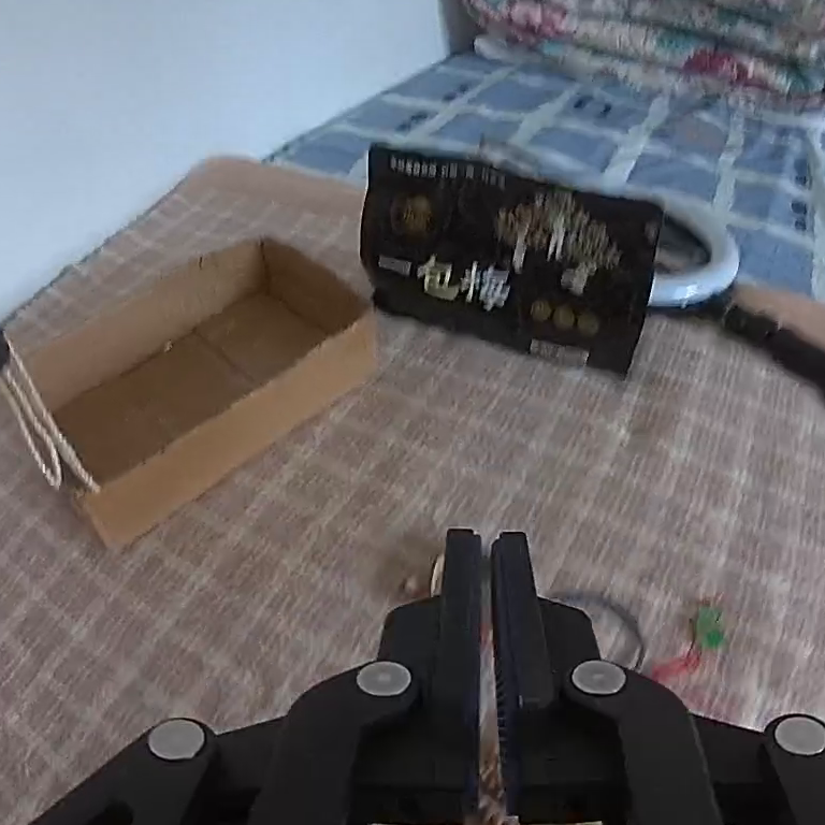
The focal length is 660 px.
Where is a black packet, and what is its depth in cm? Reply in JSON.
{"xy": [477, 249], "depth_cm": 51.5}
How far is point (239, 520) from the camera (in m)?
0.416
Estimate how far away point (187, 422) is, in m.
0.471
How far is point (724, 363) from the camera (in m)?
0.539
